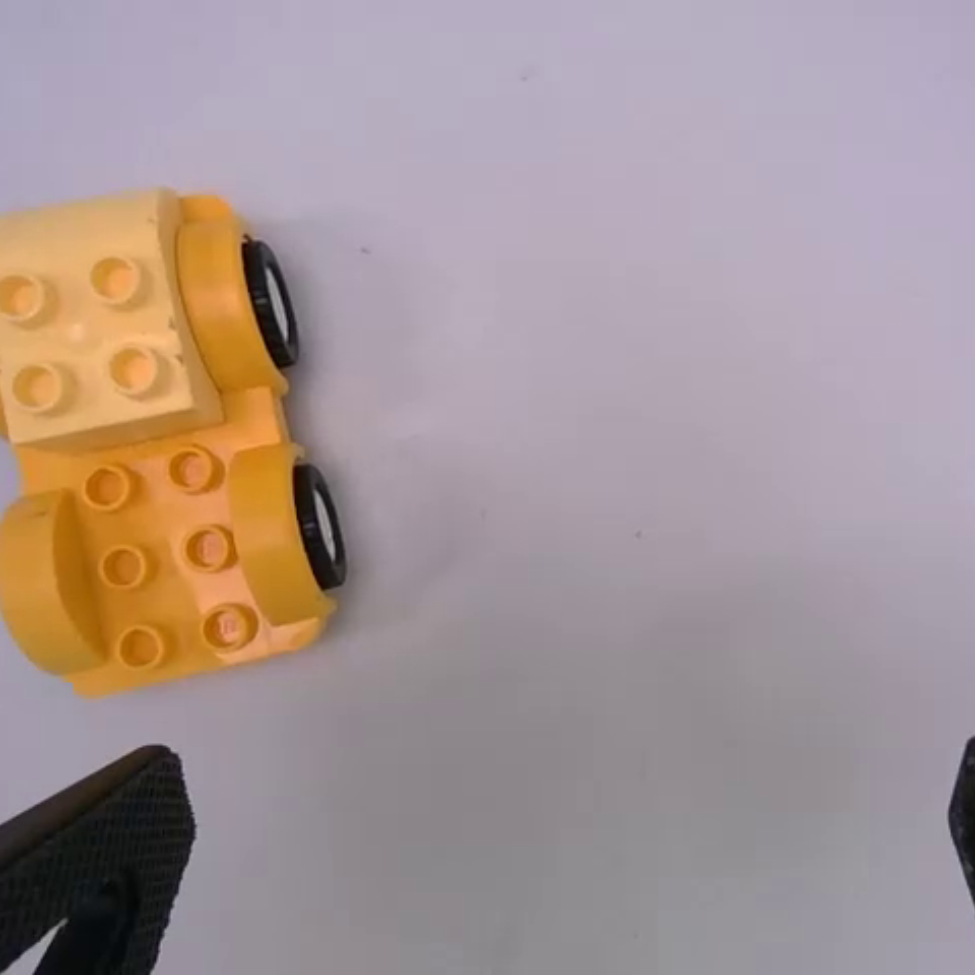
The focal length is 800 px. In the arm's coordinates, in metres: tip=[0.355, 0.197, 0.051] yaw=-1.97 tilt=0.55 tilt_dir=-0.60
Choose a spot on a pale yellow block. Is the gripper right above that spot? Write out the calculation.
Pale yellow block: pixel (102, 370)
Spot straight below the gripper: (524, 681)
Error right in the picture: about -0.076 m
Error up in the picture: about 0.060 m
Picture right, in the arm's axes = (cos(yaw), sin(yaw)) = (cos(-1.97), sin(-1.97)) = (-0.389, -0.921)
Picture up, in the arm's axes = (-sin(yaw), cos(yaw)) = (0.921, -0.389)
Move = error right * picture right + error up * picture up = -0.076 * (-0.389, -0.921) + 0.060 * (0.921, -0.389) = (0.085, 0.047) m
Goal = tip + move = (0.355, 0.197) + (0.085, 0.047) = (0.440, 0.244) m
Distance to move = sqrt(0.085^2 + 0.047^2) = 0.097 m
Lined up (within 0.02 m)? 0.097 >= 0.02, so no
